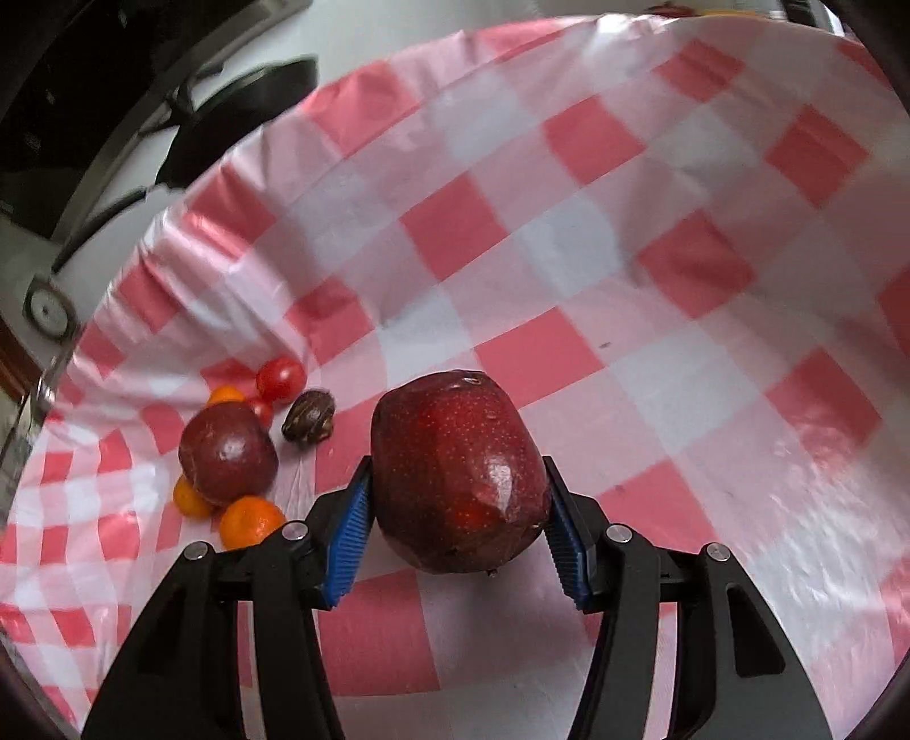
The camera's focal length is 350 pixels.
**Question:** Which direction, left or right, would a camera pan that heads toward the dark brown fruit located at (308, 423)?
**Answer:** Left

**Question:** Where would you grab the dark brown fruit located at (308, 423), its left or right side, to pull it out toward the nearest side edge of the image?
**Answer:** Left

